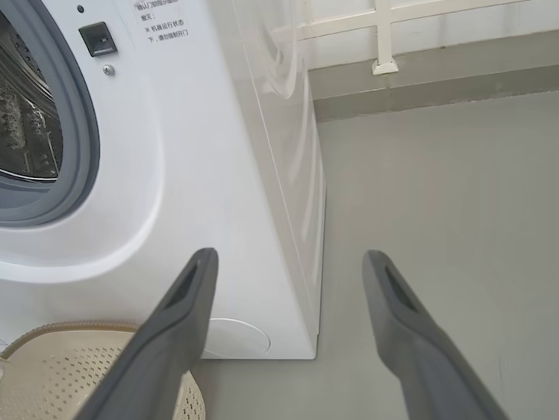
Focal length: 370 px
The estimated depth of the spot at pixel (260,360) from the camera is 21.2 inches.
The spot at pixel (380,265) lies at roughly 3.7 inches from the camera.
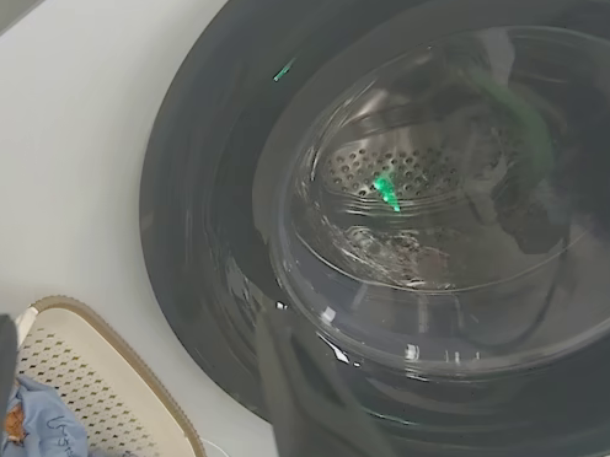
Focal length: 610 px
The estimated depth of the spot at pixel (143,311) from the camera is 21.5 inches.
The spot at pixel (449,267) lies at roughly 22.4 inches from the camera.
